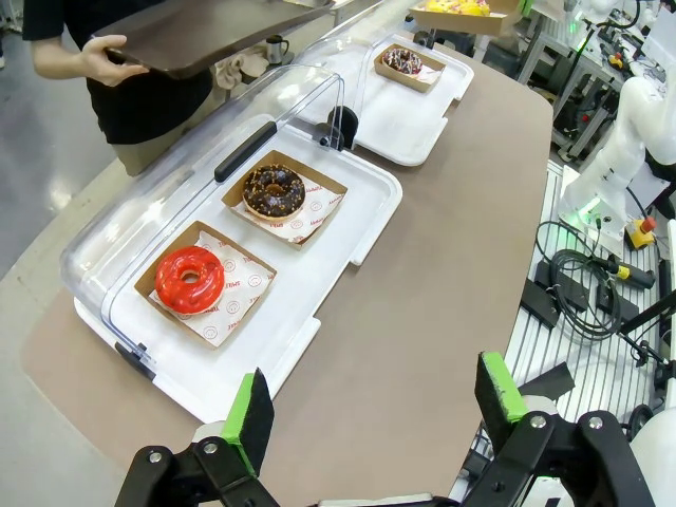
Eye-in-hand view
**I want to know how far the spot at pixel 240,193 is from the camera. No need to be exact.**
22 inches

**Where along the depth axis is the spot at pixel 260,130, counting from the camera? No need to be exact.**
15 inches

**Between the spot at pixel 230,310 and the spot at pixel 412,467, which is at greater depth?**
The spot at pixel 230,310

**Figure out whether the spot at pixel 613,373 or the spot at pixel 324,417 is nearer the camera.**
The spot at pixel 324,417

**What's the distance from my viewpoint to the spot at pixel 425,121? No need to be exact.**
28 inches

